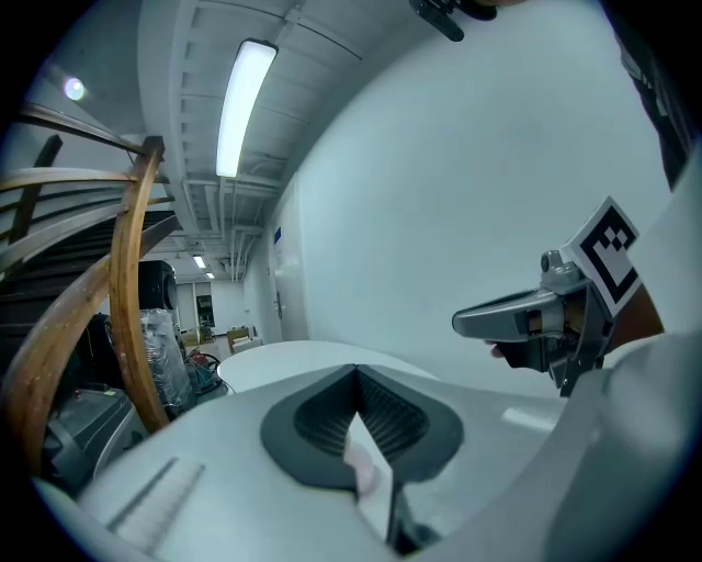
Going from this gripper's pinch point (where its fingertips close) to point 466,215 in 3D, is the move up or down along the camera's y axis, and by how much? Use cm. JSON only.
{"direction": "up", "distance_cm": 24.2}

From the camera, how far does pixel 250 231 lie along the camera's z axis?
85.84 inches

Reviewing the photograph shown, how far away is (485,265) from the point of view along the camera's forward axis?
0.368m

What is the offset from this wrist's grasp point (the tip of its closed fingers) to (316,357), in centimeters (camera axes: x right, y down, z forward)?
(-17.7, 28.1, 59.6)

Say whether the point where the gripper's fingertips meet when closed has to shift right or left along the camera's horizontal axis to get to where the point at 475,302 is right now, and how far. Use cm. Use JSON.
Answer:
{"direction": "right", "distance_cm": 32.5}

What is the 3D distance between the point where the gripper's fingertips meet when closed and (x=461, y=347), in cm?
46.3

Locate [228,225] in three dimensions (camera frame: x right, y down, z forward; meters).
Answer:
(-1.951, -0.905, 2.154)

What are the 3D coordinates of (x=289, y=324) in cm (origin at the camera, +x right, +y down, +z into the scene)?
(-65.1, 41.2, 158.0)

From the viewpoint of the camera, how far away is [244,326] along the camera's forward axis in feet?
11.957

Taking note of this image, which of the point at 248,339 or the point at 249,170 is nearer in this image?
the point at 249,170

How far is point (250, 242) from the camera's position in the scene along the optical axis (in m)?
2.586

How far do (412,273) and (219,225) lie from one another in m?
2.749

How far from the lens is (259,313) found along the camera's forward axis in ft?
10.013

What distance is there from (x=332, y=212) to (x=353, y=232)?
0.222m

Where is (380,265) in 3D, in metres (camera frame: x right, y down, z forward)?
(0.104, -0.073, 0.649)

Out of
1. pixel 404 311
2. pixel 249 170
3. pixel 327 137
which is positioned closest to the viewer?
pixel 404 311

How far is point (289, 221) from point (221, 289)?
10.757ft

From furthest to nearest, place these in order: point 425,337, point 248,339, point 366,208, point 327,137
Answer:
point 248,339, point 327,137, point 366,208, point 425,337

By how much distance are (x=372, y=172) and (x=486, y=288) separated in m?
0.613

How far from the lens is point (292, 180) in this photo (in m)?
1.257

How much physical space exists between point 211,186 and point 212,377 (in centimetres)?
225.5

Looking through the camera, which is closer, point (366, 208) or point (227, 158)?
point (366, 208)

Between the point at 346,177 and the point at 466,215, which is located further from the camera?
the point at 346,177

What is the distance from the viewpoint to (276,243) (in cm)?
171.1

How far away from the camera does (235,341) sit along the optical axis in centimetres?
328.1

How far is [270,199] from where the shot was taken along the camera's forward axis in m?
1.884

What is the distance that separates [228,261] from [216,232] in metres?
1.392
